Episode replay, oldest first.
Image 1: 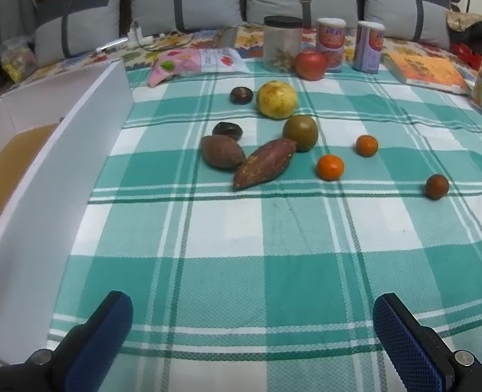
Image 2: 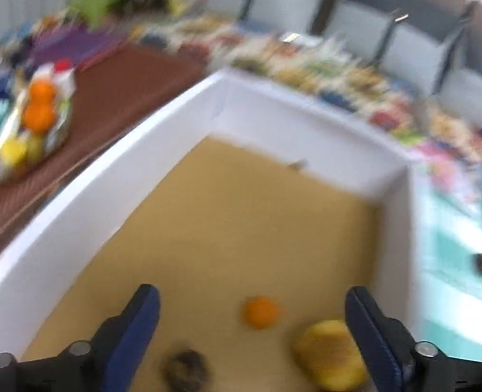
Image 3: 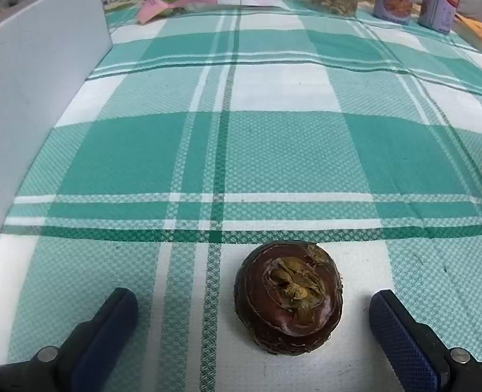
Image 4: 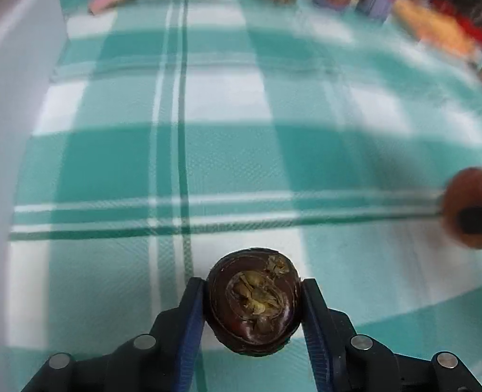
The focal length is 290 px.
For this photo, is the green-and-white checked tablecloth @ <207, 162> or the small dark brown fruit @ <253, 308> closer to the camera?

The small dark brown fruit

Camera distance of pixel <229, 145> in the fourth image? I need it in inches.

9.2 inches

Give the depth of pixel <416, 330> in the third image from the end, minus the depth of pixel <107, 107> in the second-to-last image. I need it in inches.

-1.3 inches

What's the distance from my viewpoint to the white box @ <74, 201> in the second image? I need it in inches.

8.5 inches

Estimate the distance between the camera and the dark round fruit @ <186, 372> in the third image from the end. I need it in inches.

8.1 inches

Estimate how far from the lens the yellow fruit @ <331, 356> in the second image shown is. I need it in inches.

8.0 inches

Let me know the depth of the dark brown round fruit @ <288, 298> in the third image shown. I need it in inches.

3.6 inches

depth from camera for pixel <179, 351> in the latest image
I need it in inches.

2.8 inches

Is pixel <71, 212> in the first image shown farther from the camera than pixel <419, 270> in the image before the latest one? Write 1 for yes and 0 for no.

1

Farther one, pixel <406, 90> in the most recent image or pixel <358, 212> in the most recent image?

Pixel <406, 90> in the most recent image

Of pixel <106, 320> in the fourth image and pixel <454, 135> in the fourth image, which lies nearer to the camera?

Pixel <106, 320> in the fourth image

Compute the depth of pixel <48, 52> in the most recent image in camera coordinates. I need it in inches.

9.2 inches

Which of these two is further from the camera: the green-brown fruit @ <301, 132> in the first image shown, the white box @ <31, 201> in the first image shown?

The green-brown fruit

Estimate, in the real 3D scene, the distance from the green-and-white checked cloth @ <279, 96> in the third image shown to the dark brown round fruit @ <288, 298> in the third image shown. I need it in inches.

6.1 inches

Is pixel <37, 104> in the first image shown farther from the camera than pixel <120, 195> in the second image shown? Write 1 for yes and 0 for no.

1

